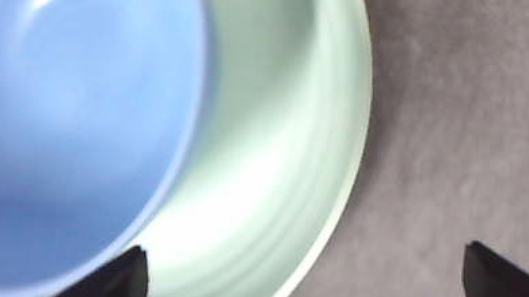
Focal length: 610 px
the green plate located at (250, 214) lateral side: Left
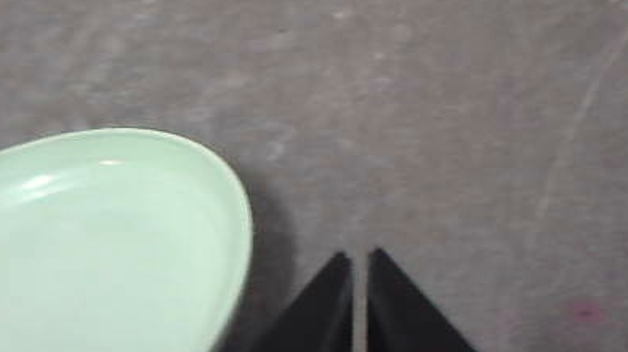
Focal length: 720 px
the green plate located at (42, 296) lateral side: Left
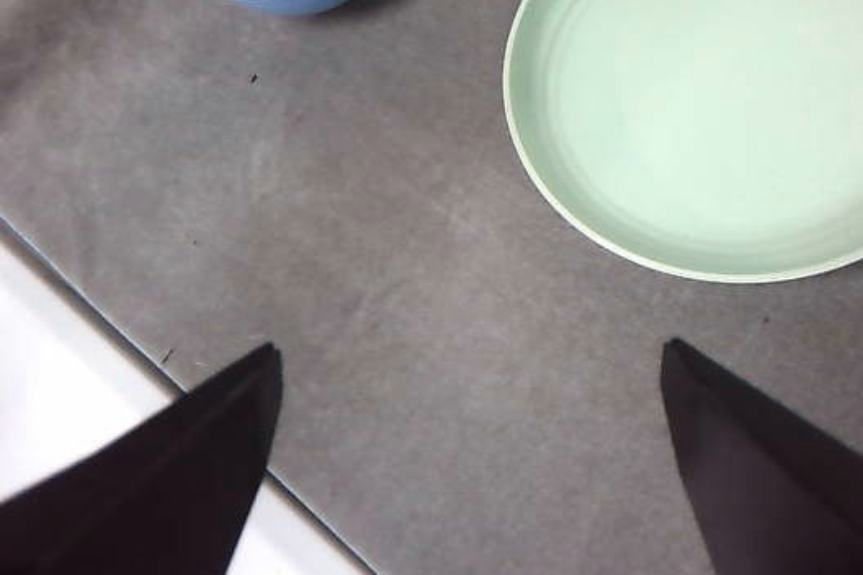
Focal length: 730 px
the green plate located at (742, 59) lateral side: Right
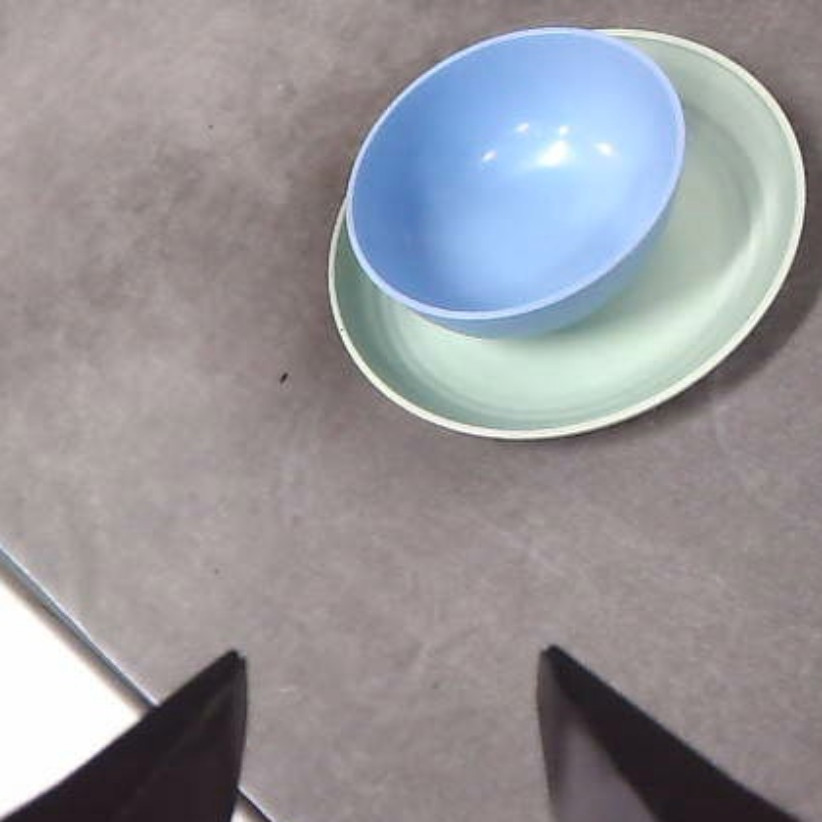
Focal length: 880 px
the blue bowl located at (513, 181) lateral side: Right
